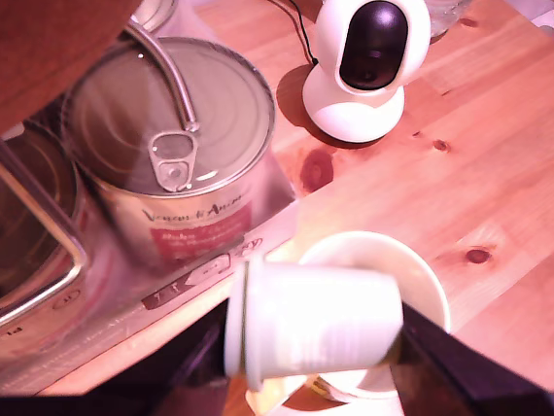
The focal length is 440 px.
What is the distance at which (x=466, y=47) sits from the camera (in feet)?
1.384

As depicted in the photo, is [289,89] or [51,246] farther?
[289,89]

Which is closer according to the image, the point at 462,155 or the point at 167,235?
the point at 167,235

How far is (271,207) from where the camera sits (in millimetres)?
263

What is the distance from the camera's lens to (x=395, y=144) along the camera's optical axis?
1.179 feet

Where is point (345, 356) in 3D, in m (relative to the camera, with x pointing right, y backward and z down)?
(0.015, -0.099, 0.033)

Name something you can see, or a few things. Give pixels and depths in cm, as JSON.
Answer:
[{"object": "pale coffee capsule", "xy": [318, 324], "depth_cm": 9.8}]

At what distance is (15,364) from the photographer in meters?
0.217

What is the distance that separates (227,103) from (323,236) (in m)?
0.134

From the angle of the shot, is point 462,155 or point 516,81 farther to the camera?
point 516,81

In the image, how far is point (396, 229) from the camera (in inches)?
12.66

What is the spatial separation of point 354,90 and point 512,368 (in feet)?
0.692

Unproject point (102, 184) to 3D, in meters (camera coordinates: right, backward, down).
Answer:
(-0.076, -0.194, -0.010)

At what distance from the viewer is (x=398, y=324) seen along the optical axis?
10.5cm

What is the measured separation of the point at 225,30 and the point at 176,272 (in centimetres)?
26.0

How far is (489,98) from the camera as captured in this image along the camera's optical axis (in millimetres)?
391

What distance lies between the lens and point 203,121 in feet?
0.694

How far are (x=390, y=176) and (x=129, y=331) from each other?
21.6cm
